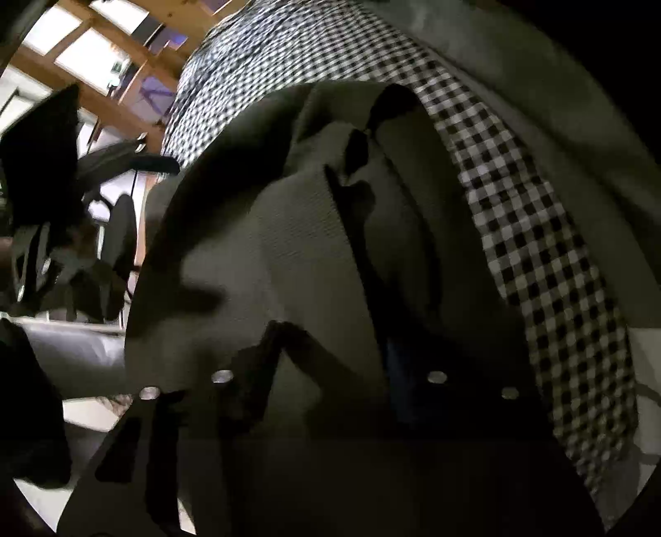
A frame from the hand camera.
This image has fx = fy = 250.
The spot at pixel 393,203 is at a depth of 0.118 meters.
The camera is separated from the spot at pixel 478,302 by 0.109 meters.
Of the spot at pixel 219,215 and the spot at pixel 486,249, the shallower in depth is the spot at pixel 486,249.
The depth at the spot at pixel 515,286 is 0.111 meters.
Comparing how far the spot at pixel 445,79 and the spot at pixel 509,267 are from the camera, the nearer is the spot at pixel 509,267.
